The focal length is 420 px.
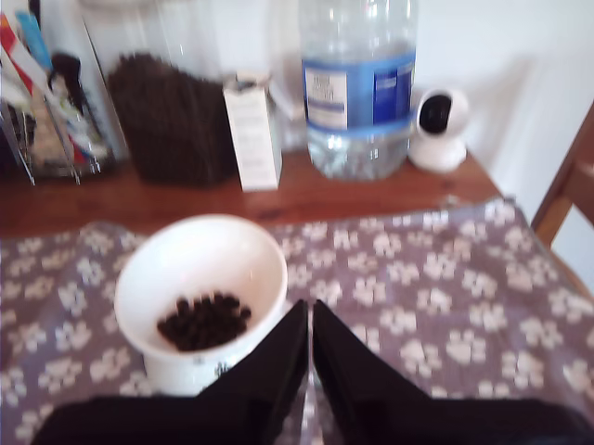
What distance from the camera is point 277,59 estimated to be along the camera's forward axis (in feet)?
2.12

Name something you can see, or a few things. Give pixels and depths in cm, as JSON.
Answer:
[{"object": "food bowl", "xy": [255, 264], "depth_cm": 35.3}]

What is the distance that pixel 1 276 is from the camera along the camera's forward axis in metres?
0.47

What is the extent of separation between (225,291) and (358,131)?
30.3 centimetres

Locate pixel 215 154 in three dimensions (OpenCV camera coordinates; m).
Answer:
(-0.126, -0.101, 0.602)

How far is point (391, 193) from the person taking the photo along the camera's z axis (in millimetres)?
571

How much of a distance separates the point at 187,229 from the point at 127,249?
6.87 inches

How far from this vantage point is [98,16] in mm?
612

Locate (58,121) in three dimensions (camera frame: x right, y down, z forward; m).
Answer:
(-0.364, -0.153, 0.628)

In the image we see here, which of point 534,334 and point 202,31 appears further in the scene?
point 202,31

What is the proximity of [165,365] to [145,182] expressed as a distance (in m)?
0.41

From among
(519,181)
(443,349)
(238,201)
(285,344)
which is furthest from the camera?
(519,181)

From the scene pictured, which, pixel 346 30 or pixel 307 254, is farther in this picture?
pixel 346 30

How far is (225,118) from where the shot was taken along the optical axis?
614 millimetres

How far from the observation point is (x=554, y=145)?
714 millimetres

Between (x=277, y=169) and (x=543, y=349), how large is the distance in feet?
1.36

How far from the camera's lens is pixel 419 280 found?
0.41 meters

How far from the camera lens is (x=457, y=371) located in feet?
1.04
